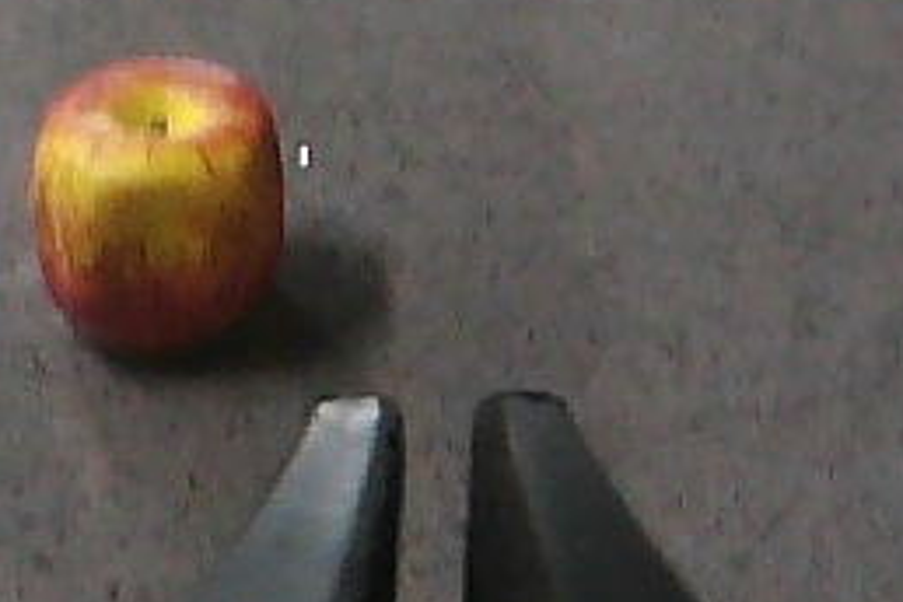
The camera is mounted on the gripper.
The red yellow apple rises 6.8 cm from the countertop.
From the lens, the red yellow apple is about 43.4 cm away.
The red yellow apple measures 6.3 cm across.
